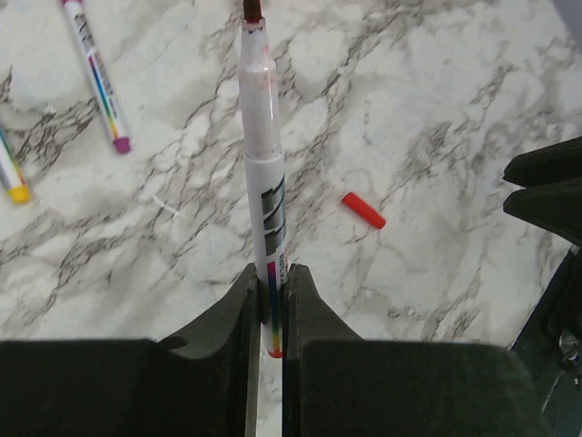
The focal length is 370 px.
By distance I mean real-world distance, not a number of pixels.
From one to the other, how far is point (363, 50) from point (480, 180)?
0.574 ft

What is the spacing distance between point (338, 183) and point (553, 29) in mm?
415

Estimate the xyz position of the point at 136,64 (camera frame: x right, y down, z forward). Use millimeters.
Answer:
(-105, -105, 256)

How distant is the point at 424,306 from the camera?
321 mm

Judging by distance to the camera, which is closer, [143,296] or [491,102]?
[143,296]

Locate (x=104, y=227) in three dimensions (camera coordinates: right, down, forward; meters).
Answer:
(-0.115, 0.005, 0.230)

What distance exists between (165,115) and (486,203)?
0.315 meters

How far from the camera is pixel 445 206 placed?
35.1cm

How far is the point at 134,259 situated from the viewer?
9.20 inches

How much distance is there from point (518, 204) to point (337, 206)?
0.479ft

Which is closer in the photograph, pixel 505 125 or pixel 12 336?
pixel 12 336

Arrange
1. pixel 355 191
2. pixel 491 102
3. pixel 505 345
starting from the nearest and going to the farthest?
pixel 355 191 → pixel 505 345 → pixel 491 102

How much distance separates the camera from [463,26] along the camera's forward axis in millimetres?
409

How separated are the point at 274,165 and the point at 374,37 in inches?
12.42

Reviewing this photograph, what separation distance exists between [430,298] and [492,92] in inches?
9.78

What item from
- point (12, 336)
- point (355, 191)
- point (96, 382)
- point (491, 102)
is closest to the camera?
point (96, 382)

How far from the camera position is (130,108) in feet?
0.817

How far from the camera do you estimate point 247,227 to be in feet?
0.878

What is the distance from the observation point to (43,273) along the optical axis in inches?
8.38

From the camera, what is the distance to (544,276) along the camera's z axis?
1.294 feet

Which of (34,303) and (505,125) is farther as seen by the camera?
(505,125)

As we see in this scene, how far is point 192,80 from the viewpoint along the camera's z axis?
0.887ft

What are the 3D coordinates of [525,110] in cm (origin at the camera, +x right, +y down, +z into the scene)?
(27.4, -12.6, 43.0)
